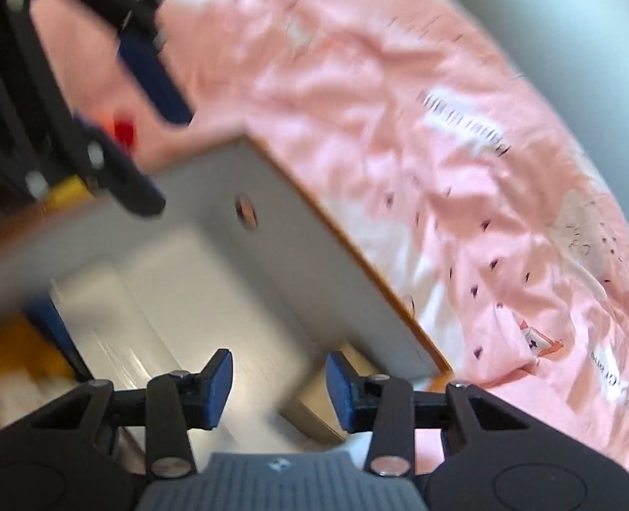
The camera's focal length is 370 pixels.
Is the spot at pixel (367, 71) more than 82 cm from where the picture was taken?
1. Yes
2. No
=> 2.
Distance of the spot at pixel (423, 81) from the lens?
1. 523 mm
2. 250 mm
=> 1.
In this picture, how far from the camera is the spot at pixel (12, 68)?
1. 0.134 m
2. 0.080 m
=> 2.
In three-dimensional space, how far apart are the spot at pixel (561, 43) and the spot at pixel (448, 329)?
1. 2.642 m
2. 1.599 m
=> 2.
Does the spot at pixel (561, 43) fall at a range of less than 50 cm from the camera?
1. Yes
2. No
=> 2.
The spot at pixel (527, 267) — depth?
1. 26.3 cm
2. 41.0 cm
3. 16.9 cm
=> 2.
